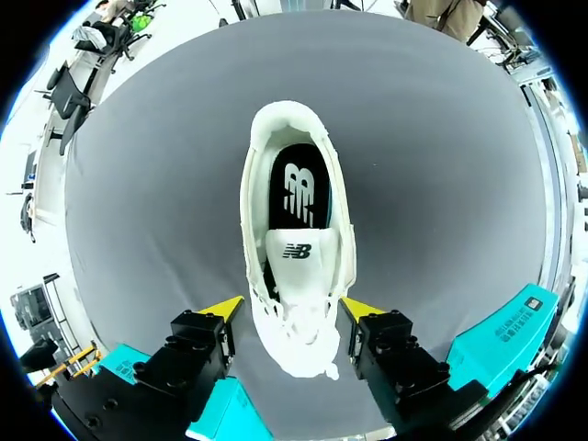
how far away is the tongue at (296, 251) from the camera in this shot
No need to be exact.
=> 5in.
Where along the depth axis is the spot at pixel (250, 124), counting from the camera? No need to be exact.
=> 9in.
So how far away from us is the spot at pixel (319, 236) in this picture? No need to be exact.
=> 5in.
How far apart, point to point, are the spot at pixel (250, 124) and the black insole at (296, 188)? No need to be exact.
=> 5in.
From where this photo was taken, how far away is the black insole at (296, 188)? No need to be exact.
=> 7in.
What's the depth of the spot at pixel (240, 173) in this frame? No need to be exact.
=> 9in.
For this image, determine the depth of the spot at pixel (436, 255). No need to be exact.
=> 8in.
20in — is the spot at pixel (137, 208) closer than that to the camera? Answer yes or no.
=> Yes.
